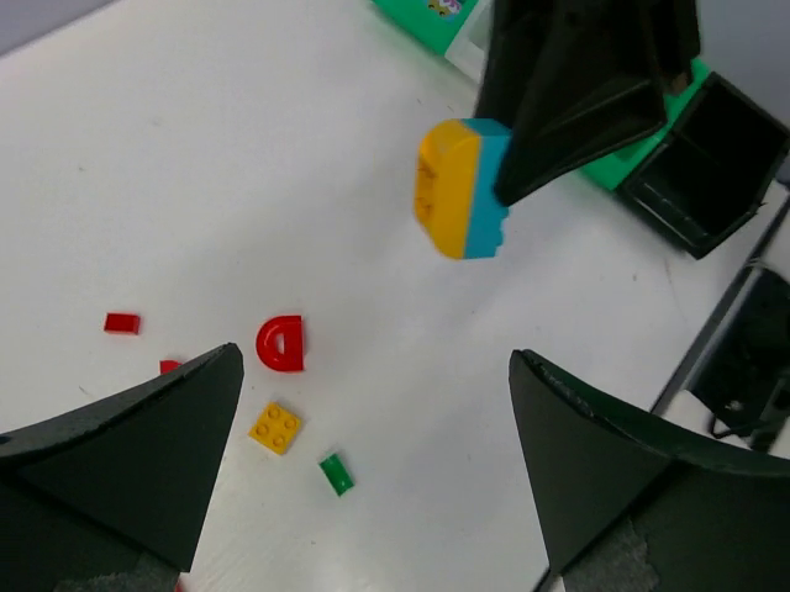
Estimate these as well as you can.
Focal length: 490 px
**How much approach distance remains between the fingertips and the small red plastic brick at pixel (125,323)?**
Approximately 15.5 cm.

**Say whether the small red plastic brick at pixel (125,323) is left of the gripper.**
yep

